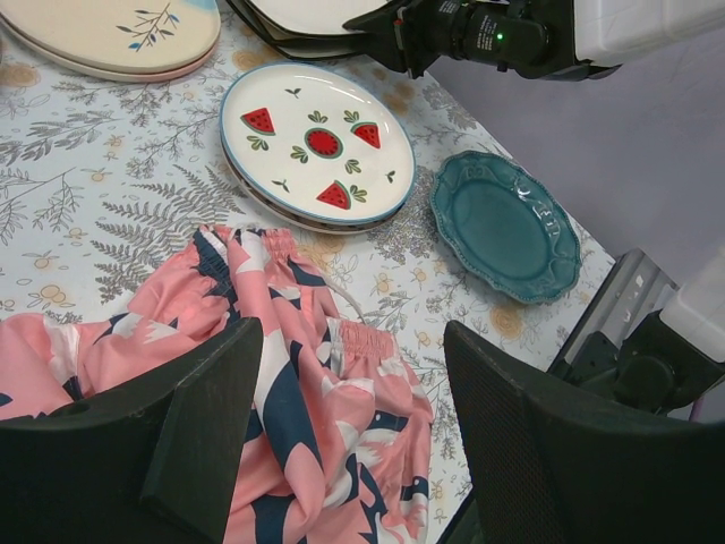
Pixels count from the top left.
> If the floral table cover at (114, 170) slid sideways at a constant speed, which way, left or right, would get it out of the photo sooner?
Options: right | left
left
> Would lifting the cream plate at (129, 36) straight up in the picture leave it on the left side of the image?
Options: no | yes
yes
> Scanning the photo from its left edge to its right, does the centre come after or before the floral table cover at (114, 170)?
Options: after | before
after
